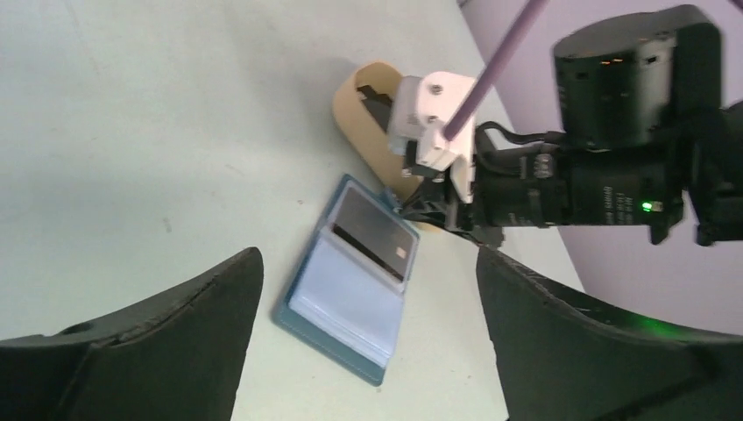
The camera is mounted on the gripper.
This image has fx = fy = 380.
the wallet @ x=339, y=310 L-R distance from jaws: left 0.9 in
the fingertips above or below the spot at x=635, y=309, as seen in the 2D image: above
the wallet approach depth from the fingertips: 1.7 in
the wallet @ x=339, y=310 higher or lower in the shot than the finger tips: lower
